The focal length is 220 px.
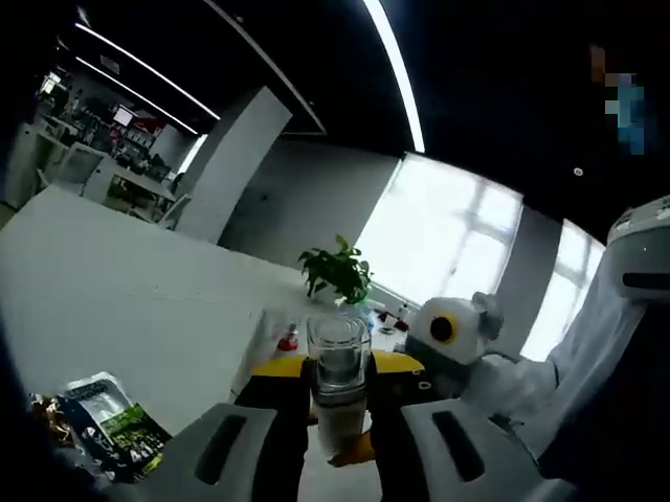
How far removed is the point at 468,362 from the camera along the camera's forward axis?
0.485ft

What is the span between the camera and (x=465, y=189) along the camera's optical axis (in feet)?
7.925

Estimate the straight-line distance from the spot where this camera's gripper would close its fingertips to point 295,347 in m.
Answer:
0.200

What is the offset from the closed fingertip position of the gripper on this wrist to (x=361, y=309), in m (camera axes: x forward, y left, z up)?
(1.072, -0.125, -0.265)

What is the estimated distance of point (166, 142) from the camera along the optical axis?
394.2cm

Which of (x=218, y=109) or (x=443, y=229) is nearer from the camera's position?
(x=443, y=229)

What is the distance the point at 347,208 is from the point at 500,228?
79.05 inches

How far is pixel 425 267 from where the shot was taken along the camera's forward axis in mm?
2430

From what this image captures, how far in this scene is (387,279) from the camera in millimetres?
2559

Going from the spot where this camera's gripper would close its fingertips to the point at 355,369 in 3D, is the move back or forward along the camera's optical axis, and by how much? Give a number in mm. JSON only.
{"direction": "back", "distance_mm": 26}

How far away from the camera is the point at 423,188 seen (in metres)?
2.638

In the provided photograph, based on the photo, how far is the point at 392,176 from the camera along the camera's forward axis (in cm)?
281.0

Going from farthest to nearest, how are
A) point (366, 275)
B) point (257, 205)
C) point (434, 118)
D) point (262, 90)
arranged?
point (257, 205) > point (262, 90) > point (434, 118) > point (366, 275)

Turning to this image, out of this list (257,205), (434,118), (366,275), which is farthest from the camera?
(257,205)

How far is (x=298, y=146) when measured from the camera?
357.5 centimetres

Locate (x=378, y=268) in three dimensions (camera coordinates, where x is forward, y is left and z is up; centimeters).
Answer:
(263.1, -46.6, -19.6)

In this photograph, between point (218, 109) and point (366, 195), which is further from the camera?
point (218, 109)

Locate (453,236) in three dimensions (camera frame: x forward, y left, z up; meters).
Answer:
(2.367, -1.343, 0.176)

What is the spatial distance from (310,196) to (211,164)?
1487 mm

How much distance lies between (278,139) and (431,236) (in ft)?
10.986

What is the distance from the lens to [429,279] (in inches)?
93.76

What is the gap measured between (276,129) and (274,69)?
3.255ft

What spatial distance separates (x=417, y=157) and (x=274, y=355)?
3121 millimetres

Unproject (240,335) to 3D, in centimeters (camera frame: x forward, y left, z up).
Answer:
(45.1, 22.9, -19.2)

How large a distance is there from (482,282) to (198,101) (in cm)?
622.4

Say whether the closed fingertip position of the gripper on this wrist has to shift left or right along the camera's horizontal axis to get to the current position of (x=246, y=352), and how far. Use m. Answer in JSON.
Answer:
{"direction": "left", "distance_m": 0.111}
